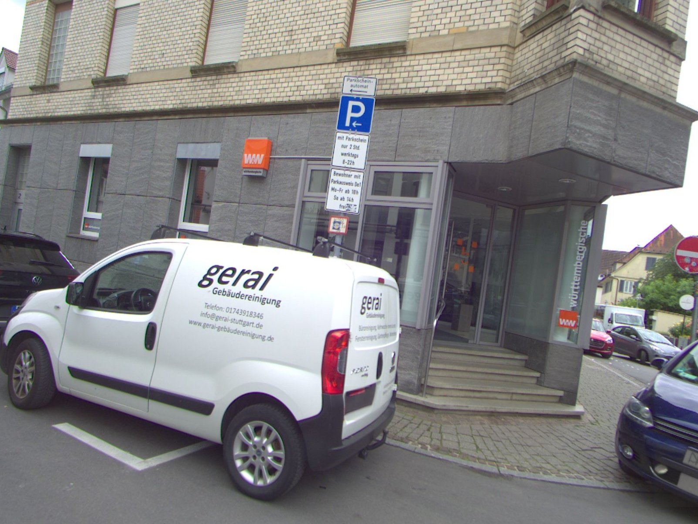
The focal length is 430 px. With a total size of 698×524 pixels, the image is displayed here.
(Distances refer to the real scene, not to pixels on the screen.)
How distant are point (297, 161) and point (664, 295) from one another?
42.1m

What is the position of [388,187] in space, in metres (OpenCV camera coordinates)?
(0.76, -1.41, 8.51)

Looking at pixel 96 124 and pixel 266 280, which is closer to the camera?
pixel 266 280

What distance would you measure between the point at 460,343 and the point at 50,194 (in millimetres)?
9382

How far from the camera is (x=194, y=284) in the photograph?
333 cm

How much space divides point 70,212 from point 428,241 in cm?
793

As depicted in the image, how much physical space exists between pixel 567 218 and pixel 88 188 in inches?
381

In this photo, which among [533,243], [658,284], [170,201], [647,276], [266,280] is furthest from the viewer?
[647,276]

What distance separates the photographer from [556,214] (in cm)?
777

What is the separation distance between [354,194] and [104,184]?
27.0 ft

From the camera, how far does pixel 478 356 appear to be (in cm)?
658

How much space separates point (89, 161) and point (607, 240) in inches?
405

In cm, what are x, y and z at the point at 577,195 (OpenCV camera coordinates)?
(342, -95, 646)

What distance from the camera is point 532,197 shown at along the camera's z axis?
22.0 ft

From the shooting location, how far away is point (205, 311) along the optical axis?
10.6 ft

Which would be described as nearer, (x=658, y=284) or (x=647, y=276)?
(x=658, y=284)

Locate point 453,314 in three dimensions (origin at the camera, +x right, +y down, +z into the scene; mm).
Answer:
(2664, 1280, 10927)

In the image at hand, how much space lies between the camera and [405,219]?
12.5 m

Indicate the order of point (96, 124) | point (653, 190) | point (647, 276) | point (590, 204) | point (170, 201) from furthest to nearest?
point (647, 276) → point (96, 124) → point (170, 201) → point (590, 204) → point (653, 190)

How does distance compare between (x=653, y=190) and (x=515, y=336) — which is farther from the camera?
(x=515, y=336)

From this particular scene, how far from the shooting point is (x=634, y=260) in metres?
55.6

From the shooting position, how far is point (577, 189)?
6.01 m

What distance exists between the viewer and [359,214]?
200 inches
